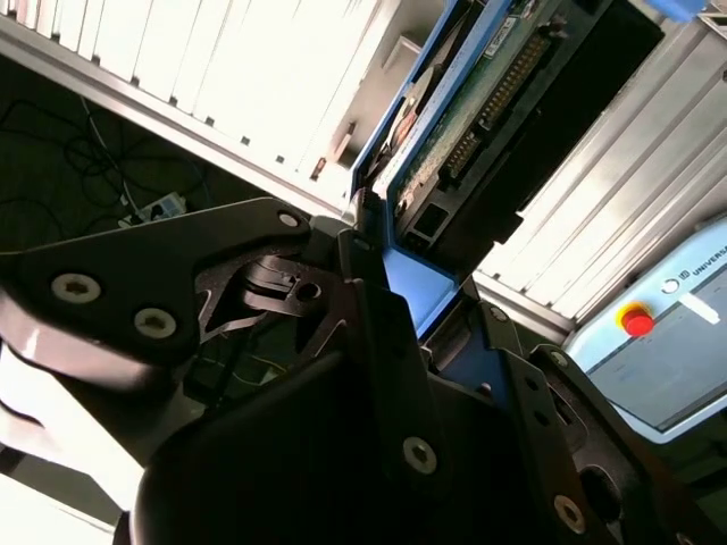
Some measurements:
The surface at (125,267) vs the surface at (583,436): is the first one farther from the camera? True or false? False.
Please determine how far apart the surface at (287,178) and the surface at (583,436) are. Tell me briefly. distance from the surface at (287,178) to the surface at (583,436) is roughly 42.5 cm
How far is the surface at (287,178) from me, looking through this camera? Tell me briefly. Relative to the camera, the surface at (287,178) sits at a depth of 48.5 cm.
